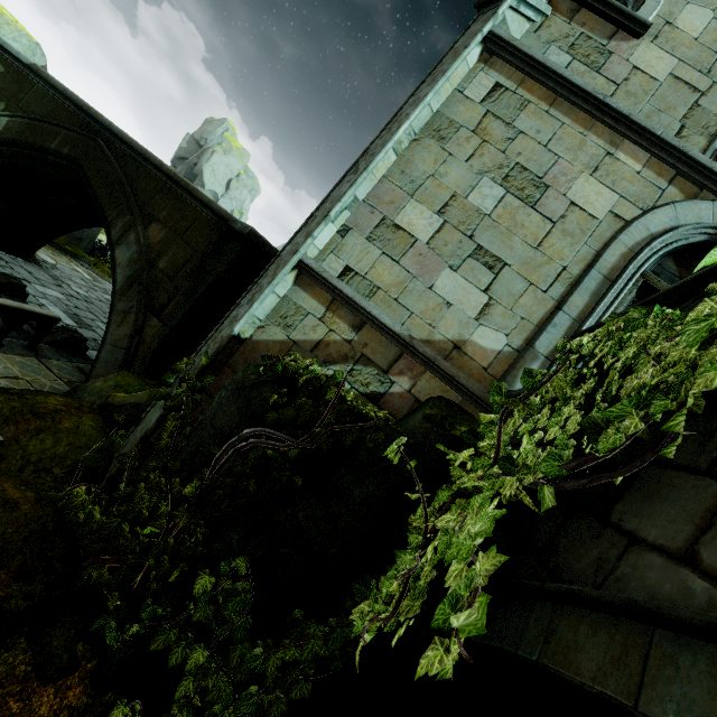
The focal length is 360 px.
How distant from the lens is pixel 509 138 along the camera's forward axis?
5.35 m

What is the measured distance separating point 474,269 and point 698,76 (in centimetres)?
473

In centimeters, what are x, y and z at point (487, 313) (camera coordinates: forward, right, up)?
(508, 183, 64)

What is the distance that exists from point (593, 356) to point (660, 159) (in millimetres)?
3490

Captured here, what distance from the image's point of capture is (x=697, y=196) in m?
5.11

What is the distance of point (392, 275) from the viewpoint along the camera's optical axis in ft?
17.1

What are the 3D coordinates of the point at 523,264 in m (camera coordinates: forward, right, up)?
(5.13, 2.36, 1.34)

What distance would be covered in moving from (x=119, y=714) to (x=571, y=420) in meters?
4.65

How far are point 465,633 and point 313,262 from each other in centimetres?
470

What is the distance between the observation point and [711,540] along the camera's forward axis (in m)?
1.47

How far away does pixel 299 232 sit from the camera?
18.0 ft

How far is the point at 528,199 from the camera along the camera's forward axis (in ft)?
17.2

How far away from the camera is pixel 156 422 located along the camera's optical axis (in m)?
4.92

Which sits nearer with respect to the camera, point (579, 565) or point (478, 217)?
point (579, 565)

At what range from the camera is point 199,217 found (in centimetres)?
813

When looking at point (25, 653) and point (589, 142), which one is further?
point (589, 142)

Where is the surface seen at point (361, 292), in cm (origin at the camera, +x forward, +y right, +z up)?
(521, 4, 95)

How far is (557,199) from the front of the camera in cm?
521

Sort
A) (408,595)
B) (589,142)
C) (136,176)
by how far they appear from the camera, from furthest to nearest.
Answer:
(136,176) → (589,142) → (408,595)

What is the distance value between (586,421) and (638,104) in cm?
623

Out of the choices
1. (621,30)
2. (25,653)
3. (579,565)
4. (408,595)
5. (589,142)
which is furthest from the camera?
(621,30)

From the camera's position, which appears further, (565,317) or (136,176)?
(136,176)

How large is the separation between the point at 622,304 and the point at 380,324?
3.38m
